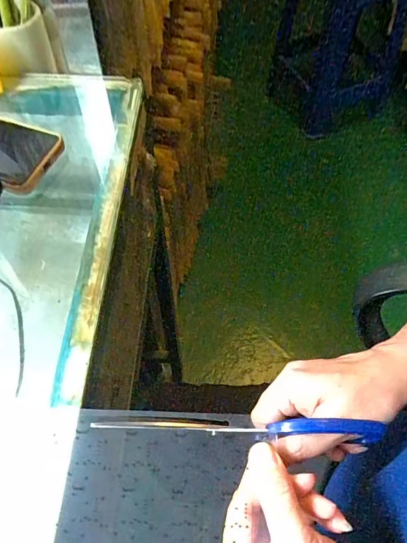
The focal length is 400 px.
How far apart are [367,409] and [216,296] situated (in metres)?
1.04

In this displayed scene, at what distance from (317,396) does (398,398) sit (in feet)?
0.17

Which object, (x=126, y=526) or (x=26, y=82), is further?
(x=26, y=82)

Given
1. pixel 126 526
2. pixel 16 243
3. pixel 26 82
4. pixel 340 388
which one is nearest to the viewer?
pixel 126 526

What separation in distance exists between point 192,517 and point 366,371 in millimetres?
145

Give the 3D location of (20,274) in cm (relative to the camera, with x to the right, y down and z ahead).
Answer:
(-24.0, 2.1, 55.0)

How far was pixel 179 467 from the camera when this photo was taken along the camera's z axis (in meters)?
0.22

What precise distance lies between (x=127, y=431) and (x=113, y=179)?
0.26 m

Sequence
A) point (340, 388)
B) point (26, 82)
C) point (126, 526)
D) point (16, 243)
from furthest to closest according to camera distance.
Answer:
point (16, 243), point (26, 82), point (340, 388), point (126, 526)

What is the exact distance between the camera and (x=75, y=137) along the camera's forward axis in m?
0.57

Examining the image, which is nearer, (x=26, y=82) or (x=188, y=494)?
(x=188, y=494)

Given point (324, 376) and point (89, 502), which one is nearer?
point (89, 502)

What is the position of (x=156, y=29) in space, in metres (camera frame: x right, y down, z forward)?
(-0.066, -0.317, 0.699)

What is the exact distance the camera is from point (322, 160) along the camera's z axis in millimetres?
1626

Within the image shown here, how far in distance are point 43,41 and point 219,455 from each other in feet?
1.67

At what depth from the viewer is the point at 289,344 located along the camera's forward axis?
1195 millimetres

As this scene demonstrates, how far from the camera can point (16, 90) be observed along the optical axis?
51.7cm

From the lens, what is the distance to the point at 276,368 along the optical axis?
115.7cm

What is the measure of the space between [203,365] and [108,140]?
28.40 inches

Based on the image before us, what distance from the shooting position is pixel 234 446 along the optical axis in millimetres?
223

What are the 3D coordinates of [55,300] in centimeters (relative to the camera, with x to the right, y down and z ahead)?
(-19.0, 5.3, 52.7)

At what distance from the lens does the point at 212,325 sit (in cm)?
121.2

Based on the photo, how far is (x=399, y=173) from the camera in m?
1.49
